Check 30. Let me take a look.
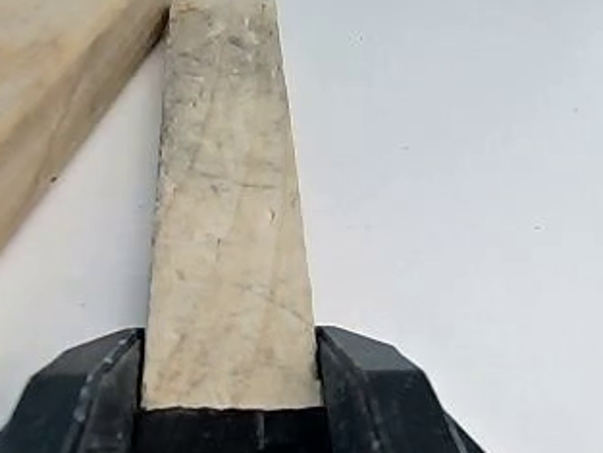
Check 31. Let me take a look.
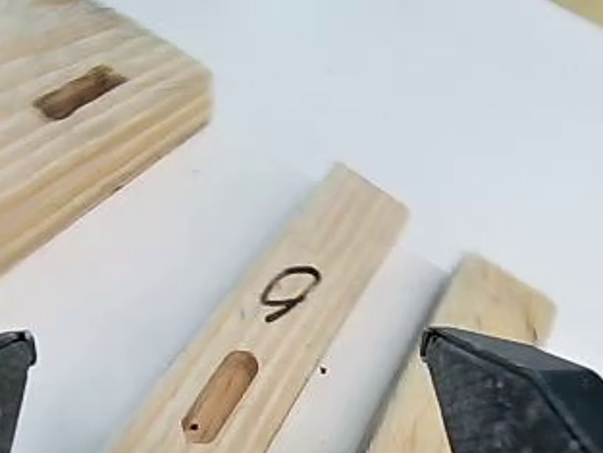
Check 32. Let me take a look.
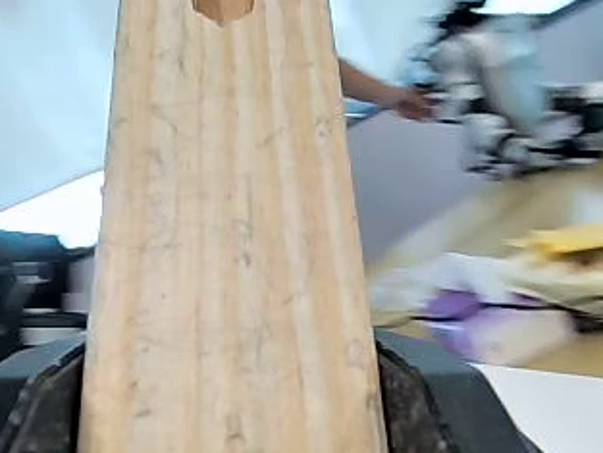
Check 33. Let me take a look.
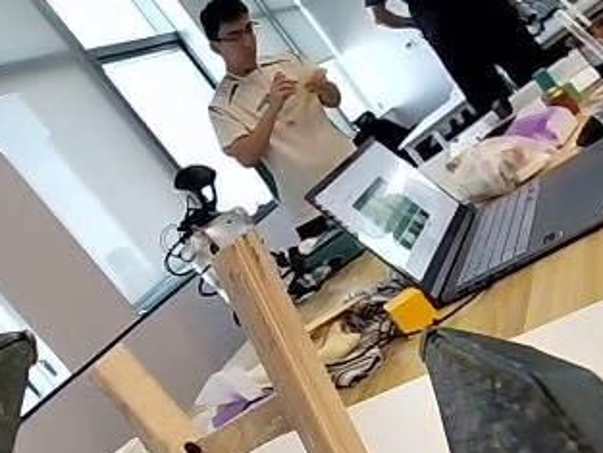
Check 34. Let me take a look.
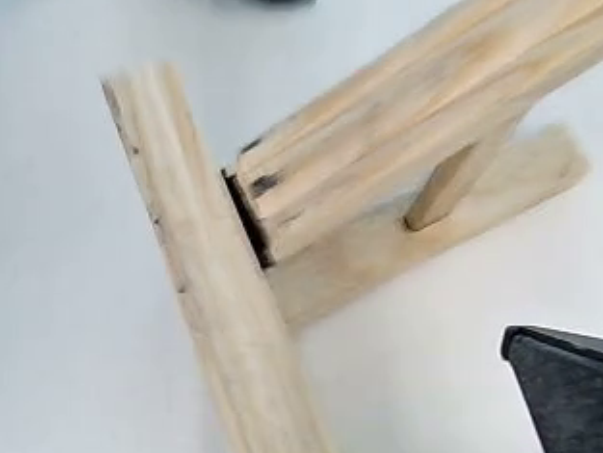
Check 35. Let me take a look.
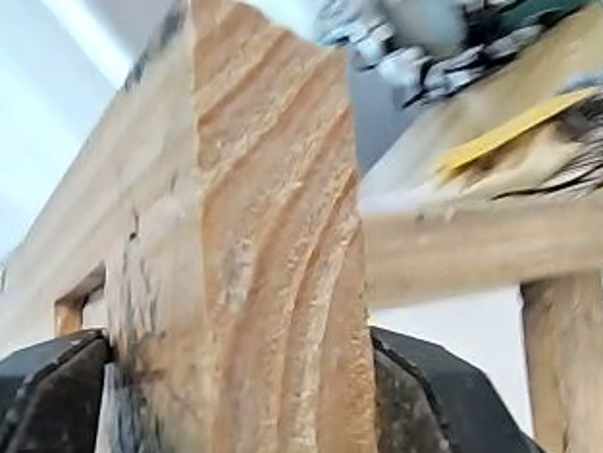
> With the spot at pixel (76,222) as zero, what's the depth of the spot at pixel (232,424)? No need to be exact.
Approximately -6 cm
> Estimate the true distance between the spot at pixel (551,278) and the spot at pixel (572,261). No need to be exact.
Approximately 1 cm
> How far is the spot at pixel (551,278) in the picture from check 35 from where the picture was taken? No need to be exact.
Approximately 14 cm
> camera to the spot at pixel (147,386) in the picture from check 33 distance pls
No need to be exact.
Approximately 37 cm
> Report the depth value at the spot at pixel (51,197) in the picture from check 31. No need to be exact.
Approximately 19 cm
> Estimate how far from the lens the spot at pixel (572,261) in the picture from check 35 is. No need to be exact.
Approximately 13 cm
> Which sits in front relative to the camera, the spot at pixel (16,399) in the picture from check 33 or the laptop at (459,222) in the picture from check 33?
The spot at pixel (16,399) in the picture from check 33
